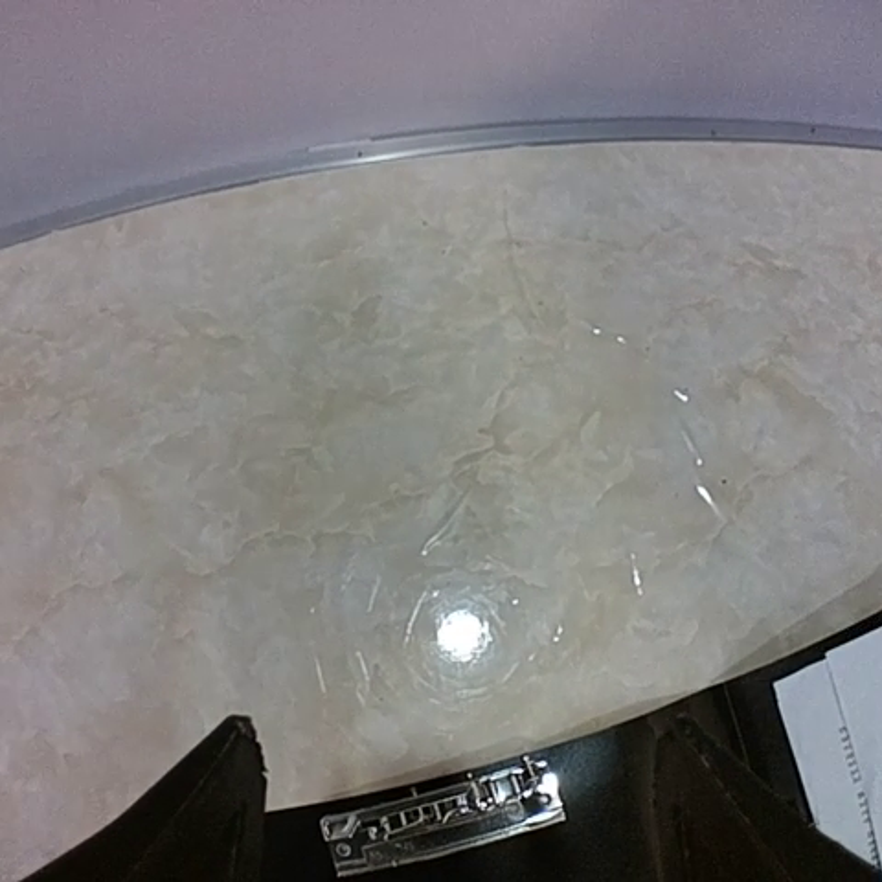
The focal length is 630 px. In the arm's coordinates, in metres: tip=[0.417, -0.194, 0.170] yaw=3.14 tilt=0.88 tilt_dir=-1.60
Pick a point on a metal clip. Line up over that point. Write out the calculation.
Metal clip: at (445, 818)
Going straight down, the gripper lands at: (446, 727)
Gap right in the picture ≈ 0.000 m
Gap up in the picture ≈ -0.039 m
Picture right, in the arm's axes = (cos(yaw), sin(yaw)) = (cos(3.14), sin(3.14)) = (-1.000, 0.002)
Picture up, in the arm's axes = (-sin(yaw), cos(yaw)) = (-0.002, -1.000)
Move = gap right × picture right + gap up × picture up = 0.000 × (-1.000, 0.002) + (-0.039) × (-0.002, -1.000) = (0.000, 0.039) m
Target = tip + move = (0.417, -0.194) + (0.000, 0.039) = (0.417, -0.155) m
Length of the move = √(0.000² + 0.039²) = 0.039 m
Lined up before moving (within 0.02 m)? 0.039 ≥ 0.02, so no
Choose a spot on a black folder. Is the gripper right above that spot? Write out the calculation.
Black folder: at (599, 835)
Going straight down, the gripper lands at: (446, 727)
Gap right in the picture ≈ 0.064 m
Gap up in the picture ≈ -0.050 m
Picture right, in the arm's axes = (cos(yaw), sin(yaw)) = (cos(3.14), sin(3.14)) = (-1.000, 0.002)
Picture up, in the arm's axes = (-sin(yaw), cos(yaw)) = (-0.002, -1.000)
Move = gap right × picture right + gap up × picture up = 0.064 × (-1.000, 0.002) + (-0.050) × (-0.002, -1.000) = (-0.064, 0.050) m
Target = tip + move = (0.417, -0.194) + (-0.064, 0.050) = (0.353, -0.144) m
Length of the move = √((-0.064)² + 0.050²) = 0.081 m
Lined up (within 0.02 m)? 0.081 ≥ 0.02, so no
